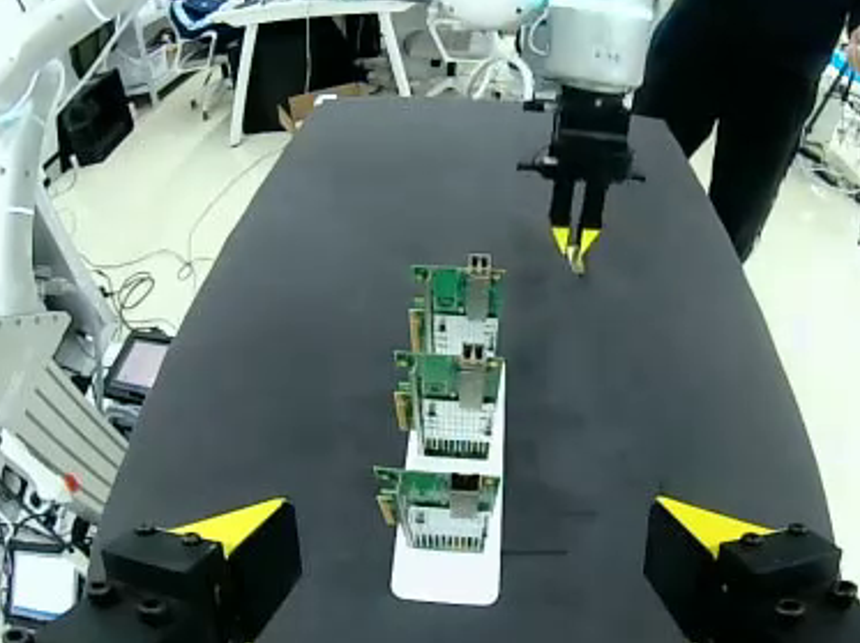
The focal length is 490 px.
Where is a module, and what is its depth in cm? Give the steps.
Pixel: (441, 508)
Edges: (378, 506), (489, 515)
Size in the image = √((489 − 378)² + (515 − 506)²) = 111 px
Actual size ≈ 6.7 cm
Depth = focal length × actual size ÷ size in the image = 490 × 6.7 ÷ 111 = 29.6 cm
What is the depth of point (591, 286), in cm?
52.9
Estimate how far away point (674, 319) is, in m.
0.50
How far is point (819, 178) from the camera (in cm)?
242.3
